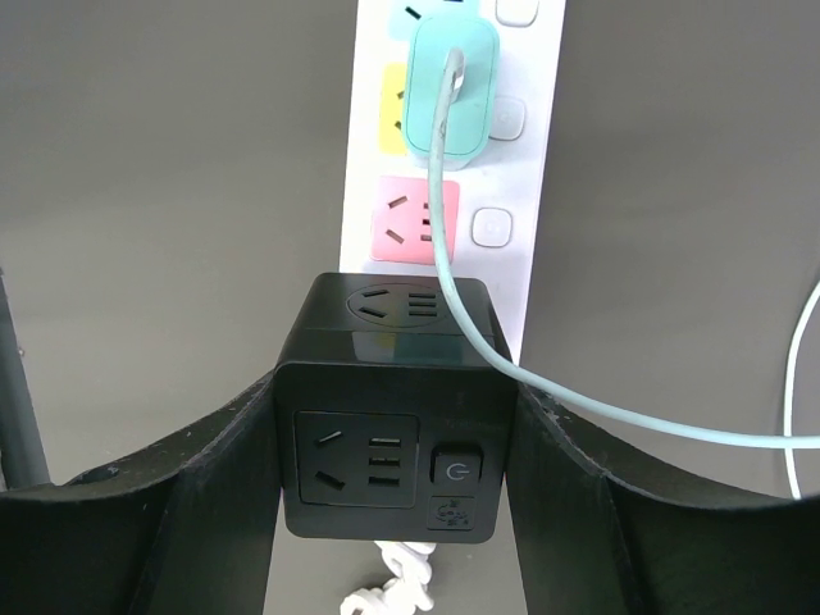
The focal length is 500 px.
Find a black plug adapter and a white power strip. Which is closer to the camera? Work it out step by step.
Black plug adapter: at (393, 415), depth ≈ 12.1 cm
White power strip: at (500, 185), depth ≈ 19.6 cm
Compare the depths: 12.1 < 19.6
Closer to the camera: black plug adapter
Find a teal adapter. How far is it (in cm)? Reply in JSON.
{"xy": [445, 31], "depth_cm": 14.8}
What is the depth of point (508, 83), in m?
0.188
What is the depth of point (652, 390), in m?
0.241
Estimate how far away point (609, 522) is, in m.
0.069
